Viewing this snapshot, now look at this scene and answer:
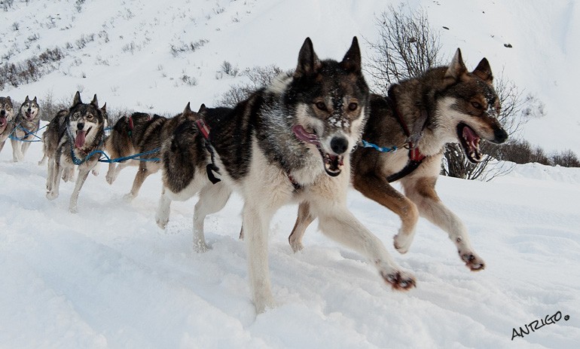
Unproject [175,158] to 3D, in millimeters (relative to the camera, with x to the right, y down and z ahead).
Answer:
(-969, -133, 3924)

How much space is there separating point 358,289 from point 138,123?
5.14 metres

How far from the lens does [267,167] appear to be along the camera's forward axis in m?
2.64

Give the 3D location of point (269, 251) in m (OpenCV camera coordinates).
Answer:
(-0.17, 0.61, 3.71)

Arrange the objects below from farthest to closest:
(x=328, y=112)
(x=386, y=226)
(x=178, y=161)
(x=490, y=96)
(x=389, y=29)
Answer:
(x=389, y=29) → (x=386, y=226) → (x=178, y=161) → (x=490, y=96) → (x=328, y=112)

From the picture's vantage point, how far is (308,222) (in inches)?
157

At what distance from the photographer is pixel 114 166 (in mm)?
7406

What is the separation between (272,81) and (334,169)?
2.76 feet

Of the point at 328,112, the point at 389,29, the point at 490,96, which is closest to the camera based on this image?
the point at 328,112

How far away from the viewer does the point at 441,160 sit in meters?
3.46

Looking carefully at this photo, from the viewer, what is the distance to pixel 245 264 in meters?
3.28

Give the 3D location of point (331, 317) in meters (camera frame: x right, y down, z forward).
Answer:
(0.21, 0.72, 2.34)

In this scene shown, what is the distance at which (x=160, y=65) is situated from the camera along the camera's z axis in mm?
27875

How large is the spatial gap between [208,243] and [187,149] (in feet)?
2.59

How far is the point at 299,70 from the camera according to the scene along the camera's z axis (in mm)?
2625

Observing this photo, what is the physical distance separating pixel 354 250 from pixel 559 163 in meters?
17.5

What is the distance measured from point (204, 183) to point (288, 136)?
130cm

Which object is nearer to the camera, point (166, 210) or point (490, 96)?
point (490, 96)

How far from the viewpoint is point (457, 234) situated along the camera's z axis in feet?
10.2

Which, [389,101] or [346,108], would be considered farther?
[389,101]

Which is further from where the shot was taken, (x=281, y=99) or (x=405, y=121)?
(x=405, y=121)

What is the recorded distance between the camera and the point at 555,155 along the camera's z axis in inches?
731

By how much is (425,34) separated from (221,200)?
8.35 metres
